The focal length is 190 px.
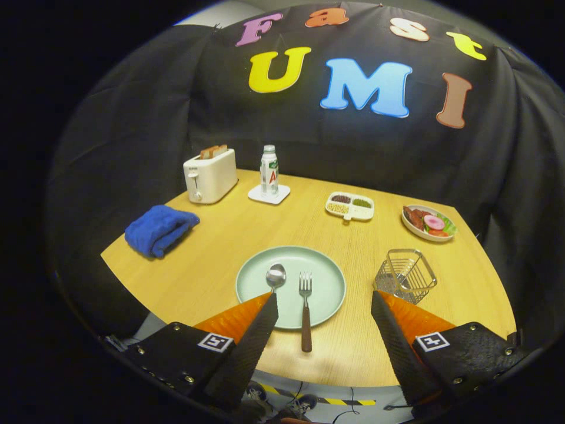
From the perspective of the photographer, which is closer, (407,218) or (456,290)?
(456,290)

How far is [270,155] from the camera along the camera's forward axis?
2.005 ft

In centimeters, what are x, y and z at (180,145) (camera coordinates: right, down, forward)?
(-72.5, -51.1, 111.9)

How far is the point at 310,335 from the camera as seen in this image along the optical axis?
239 mm

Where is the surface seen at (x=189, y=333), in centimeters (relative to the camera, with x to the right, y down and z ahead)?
(-5.2, 6.7, 7.0)

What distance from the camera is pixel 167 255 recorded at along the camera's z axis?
437 mm

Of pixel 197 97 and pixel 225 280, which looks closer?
pixel 225 280

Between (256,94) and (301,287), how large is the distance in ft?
3.10

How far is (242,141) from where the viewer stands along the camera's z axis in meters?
0.94

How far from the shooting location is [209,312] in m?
0.30

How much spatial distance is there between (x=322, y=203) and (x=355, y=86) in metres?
0.58

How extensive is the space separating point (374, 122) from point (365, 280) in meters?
0.68

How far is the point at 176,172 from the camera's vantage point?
3.879ft

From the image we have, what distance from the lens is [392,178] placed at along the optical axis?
28.38 inches

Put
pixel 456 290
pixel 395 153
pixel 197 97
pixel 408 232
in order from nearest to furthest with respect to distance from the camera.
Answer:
pixel 456 290
pixel 408 232
pixel 395 153
pixel 197 97

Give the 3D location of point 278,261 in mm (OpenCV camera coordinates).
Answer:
(-12, 122, 406)

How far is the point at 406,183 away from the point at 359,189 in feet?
0.72

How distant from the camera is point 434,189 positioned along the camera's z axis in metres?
0.65

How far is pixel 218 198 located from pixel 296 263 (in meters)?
0.42

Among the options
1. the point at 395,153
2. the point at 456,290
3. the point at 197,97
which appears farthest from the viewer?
the point at 197,97

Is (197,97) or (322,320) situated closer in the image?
(322,320)

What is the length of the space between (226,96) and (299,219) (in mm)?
883

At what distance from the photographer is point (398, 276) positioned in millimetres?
328
